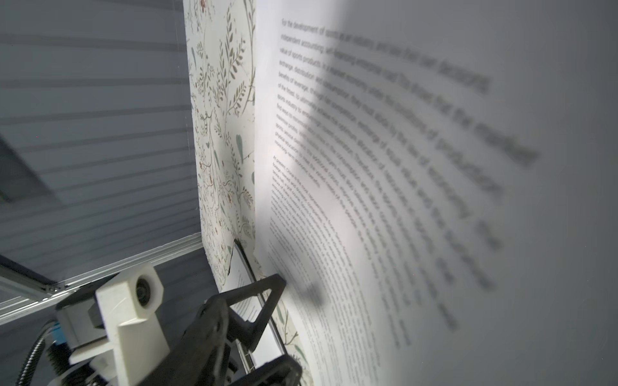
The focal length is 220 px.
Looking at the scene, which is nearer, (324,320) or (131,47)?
(324,320)

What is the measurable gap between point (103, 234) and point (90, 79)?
465mm

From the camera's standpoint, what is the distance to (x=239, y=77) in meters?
0.193

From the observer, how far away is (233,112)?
0.228 metres

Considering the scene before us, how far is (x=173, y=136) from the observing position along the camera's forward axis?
0.489m

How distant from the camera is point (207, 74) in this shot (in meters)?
0.268

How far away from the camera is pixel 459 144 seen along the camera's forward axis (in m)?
0.068

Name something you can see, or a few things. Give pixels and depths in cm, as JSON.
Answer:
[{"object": "sheet", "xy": [417, 200], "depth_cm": 8.4}]

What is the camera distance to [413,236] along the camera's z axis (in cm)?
8.9

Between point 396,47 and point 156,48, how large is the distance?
0.411m

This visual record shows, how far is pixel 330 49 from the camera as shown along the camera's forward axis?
10.1 cm

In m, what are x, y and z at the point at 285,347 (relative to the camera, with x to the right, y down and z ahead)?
(-0.016, 0.191, 0.277)

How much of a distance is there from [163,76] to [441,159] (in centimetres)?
45.9

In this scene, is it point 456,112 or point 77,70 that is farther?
point 77,70

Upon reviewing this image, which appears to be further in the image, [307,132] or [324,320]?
[324,320]

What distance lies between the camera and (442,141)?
0.072 meters

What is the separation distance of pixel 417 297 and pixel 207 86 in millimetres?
301

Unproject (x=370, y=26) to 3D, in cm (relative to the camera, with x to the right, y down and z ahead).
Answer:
(2.8, -5.8, 8.2)
